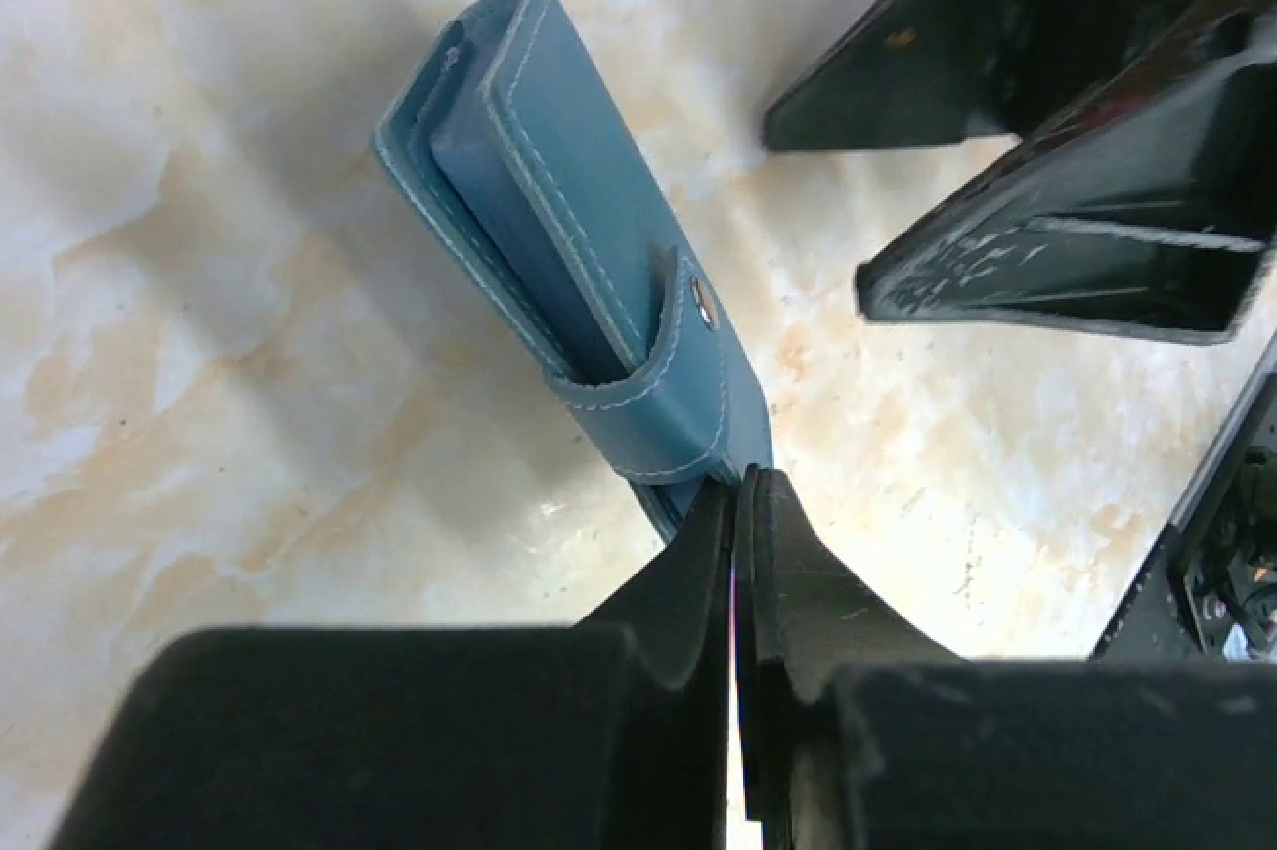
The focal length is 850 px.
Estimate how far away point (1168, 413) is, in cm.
43.4
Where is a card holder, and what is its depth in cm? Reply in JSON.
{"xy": [501, 141], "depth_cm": 10.2}
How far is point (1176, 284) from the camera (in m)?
0.189
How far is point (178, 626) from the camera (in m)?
0.147
